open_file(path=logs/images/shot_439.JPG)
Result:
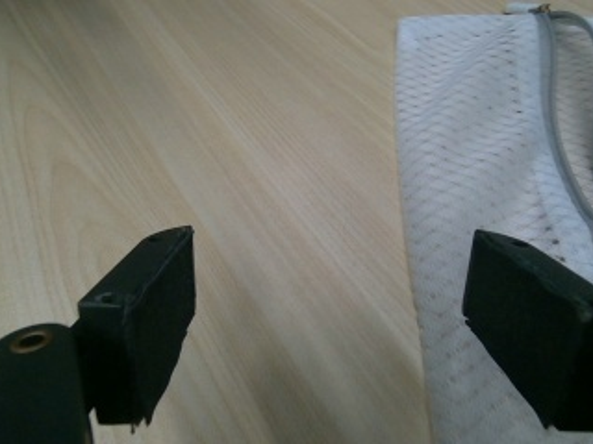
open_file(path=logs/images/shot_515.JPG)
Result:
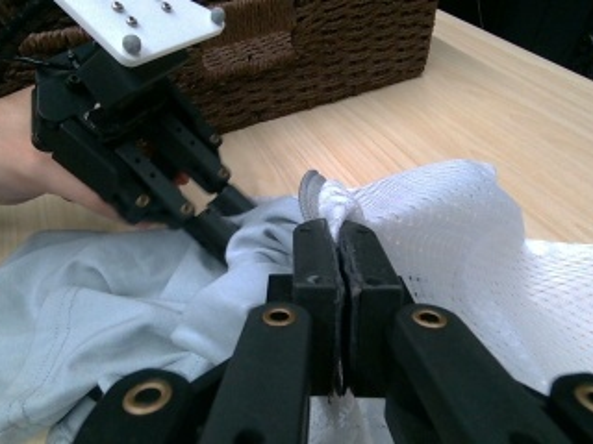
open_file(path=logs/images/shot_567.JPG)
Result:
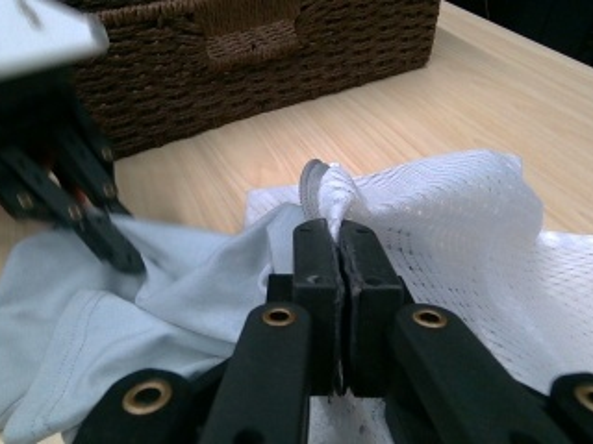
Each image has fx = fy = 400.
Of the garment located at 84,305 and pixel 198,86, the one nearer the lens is the garment located at 84,305.
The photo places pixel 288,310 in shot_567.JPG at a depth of 0.072 meters.
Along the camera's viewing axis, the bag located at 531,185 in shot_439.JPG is 0.158 meters out.
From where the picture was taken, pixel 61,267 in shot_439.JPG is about 0.142 meters away.
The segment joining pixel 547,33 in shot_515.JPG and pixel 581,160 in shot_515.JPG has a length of 1.174 meters.
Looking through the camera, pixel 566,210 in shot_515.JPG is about 0.294 meters away.
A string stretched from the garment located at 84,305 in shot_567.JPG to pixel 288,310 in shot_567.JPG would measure 0.194 meters.
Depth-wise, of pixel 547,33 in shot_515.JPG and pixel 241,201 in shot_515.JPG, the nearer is pixel 241,201 in shot_515.JPG.
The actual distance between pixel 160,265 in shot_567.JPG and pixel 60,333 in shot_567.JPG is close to 0.065 meters.
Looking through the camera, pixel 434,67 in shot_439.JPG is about 0.197 meters away.
